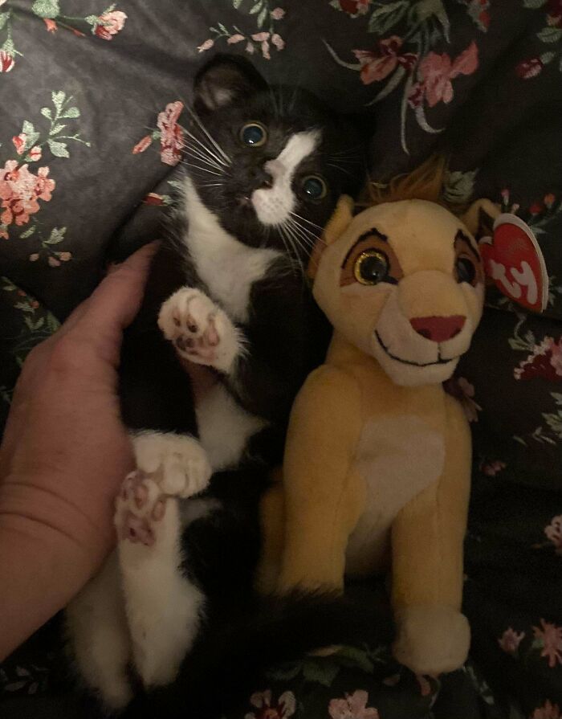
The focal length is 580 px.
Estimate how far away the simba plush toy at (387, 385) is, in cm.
22.9
